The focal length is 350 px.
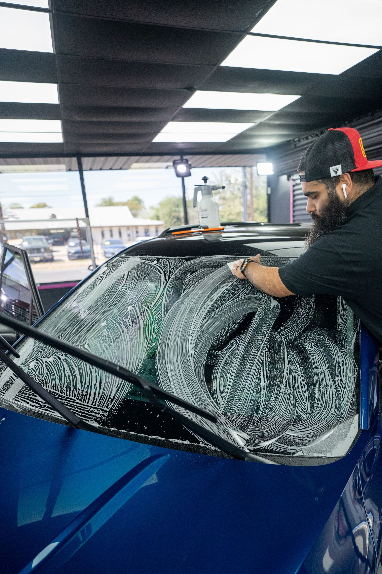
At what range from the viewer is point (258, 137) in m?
5.80

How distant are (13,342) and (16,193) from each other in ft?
20.3

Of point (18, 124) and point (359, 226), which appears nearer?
point (359, 226)

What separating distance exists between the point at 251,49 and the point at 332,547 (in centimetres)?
312

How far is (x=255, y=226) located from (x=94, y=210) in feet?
18.8

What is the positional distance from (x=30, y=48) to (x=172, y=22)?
1.08 metres

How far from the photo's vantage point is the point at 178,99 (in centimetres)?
371

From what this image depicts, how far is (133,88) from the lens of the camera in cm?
336

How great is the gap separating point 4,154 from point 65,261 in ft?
7.52

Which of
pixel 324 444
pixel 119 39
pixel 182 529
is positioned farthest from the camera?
pixel 119 39

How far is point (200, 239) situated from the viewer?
134cm

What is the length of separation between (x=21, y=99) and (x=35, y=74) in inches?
27.3

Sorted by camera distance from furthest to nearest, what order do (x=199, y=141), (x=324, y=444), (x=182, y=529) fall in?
1. (x=199, y=141)
2. (x=324, y=444)
3. (x=182, y=529)

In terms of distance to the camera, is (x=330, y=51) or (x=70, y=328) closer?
(x=70, y=328)

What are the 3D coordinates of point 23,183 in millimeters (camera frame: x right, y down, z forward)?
(-3203, -1990, 6746)

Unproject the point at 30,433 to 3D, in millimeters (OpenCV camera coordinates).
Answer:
(-365, 332, 798)

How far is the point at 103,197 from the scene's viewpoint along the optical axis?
6.94 m

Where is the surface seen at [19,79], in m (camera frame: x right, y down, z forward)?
(-1.48, -1.78, 3.03)

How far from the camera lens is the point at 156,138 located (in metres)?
5.39

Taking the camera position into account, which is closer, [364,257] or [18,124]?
[364,257]

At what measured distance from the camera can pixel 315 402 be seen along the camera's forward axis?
81cm

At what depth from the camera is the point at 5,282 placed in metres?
2.27

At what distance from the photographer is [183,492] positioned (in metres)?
0.63
